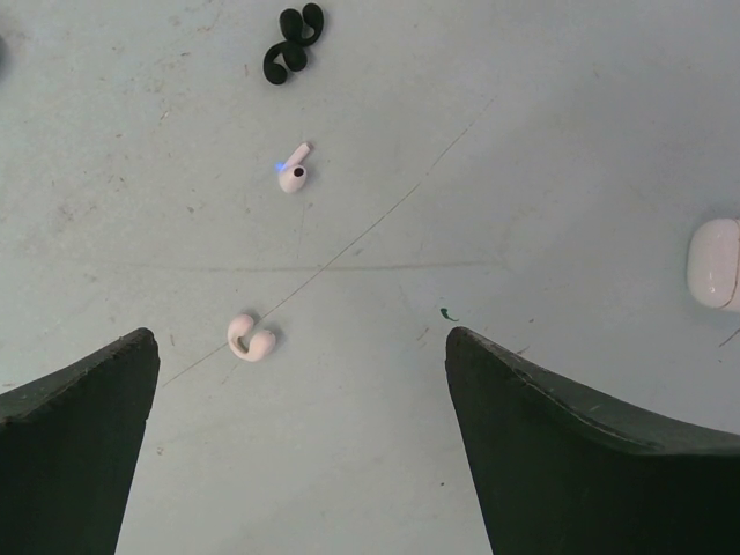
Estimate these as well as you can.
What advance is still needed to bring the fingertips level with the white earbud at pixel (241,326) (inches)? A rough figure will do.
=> 3
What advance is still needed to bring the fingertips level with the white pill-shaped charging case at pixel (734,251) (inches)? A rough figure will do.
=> 4
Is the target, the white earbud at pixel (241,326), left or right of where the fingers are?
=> left
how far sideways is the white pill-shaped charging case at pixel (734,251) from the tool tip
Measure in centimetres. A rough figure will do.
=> right 25
